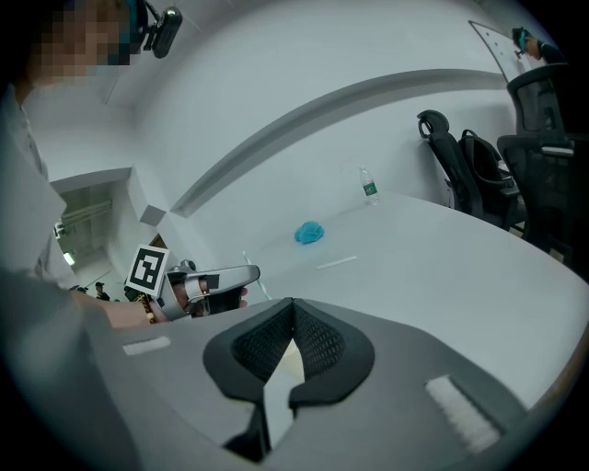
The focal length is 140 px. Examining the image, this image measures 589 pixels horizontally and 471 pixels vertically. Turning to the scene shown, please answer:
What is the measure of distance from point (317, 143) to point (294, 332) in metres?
1.08

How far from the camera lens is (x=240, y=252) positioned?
1304mm

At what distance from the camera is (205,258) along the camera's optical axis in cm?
137.5

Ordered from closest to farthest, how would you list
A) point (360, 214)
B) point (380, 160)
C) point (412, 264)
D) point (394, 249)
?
point (412, 264) < point (394, 249) < point (360, 214) < point (380, 160)

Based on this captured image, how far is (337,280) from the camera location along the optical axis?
0.35 meters

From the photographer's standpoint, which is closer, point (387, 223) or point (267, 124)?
point (387, 223)

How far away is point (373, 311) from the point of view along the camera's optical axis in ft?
0.72

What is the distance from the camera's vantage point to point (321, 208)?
3.412 ft

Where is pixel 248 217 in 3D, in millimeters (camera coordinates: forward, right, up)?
(1163, -401, 134)

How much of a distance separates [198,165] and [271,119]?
2.273ft

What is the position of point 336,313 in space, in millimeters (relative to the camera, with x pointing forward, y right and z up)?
(82, 27, -53)

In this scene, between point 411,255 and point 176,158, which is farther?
point 176,158

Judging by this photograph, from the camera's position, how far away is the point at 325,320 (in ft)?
0.24

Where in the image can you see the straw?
(264, 291)

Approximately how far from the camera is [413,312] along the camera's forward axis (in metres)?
0.17

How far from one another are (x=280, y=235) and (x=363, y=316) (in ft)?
3.59

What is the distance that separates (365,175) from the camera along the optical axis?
0.67 m

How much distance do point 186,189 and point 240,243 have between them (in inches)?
28.07
